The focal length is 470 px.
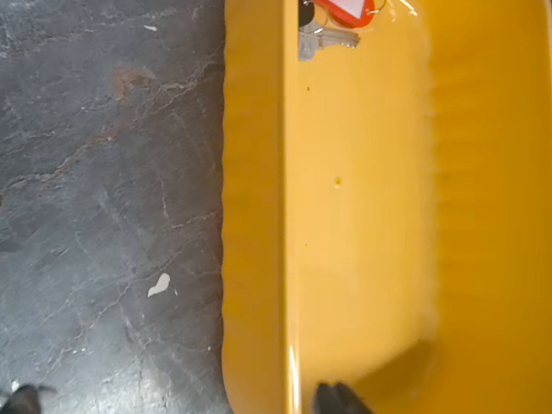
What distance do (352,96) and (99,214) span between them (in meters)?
0.149

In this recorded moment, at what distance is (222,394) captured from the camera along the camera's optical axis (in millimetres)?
220

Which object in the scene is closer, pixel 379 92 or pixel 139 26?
pixel 139 26

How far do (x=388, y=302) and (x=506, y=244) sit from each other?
0.211 ft

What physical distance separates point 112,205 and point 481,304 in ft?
0.655

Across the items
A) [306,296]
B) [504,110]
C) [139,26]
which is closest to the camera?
[139,26]

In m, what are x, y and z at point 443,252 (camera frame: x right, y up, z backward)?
(0.089, -0.021, -0.292)

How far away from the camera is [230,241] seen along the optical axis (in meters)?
0.200

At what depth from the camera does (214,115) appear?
214 mm

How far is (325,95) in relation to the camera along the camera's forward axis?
250 mm

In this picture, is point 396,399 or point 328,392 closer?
point 328,392

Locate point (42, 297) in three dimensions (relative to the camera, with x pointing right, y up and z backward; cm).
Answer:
(-8.9, -3.3, -17.0)

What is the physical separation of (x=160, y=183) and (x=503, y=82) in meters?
0.187

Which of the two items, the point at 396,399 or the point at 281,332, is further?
the point at 396,399

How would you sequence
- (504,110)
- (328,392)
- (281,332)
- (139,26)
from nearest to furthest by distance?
(328,392) < (281,332) < (139,26) < (504,110)

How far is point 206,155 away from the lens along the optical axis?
8.35 inches

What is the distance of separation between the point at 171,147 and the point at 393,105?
141 millimetres

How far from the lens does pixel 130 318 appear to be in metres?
0.192

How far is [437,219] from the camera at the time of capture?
29.4cm

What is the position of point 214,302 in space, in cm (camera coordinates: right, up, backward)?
(-2.9, -3.9, -21.7)

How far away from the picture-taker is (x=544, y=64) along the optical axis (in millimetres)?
253

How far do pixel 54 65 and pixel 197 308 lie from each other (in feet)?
0.377

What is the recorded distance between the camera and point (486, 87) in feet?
0.898
